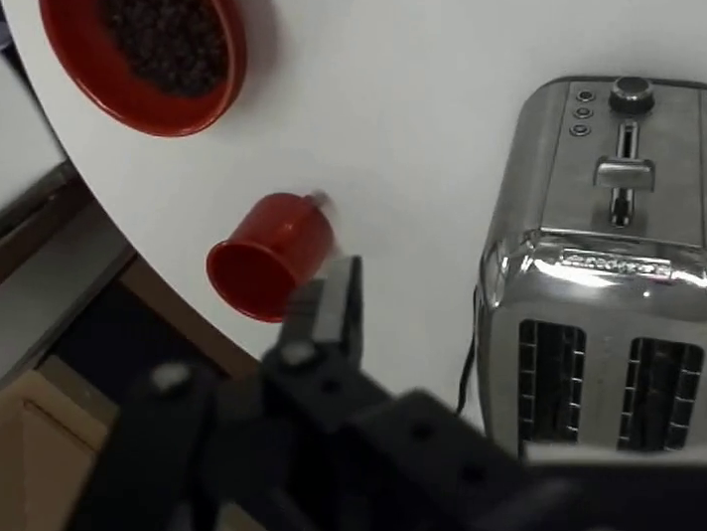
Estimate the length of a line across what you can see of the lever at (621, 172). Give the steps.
Physical size ≈ 3.2 cm
Opposite edges: (596, 170), (654, 176)
Size in pixels = √((654 - 596)² + (176 - 170)²) = 58 px
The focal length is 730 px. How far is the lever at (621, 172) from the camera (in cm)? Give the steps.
Depth = focal length × physical size / size in pixels = 730 × 3.2 / 58 = 40.3 cm
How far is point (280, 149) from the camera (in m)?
0.65
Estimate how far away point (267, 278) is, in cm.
66.6
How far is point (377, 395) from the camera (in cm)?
10.7
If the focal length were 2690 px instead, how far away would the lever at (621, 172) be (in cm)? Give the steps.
Depth = focal length × physical size / size in pixels = 2690 × 3.2 / 58 = 148.4 cm
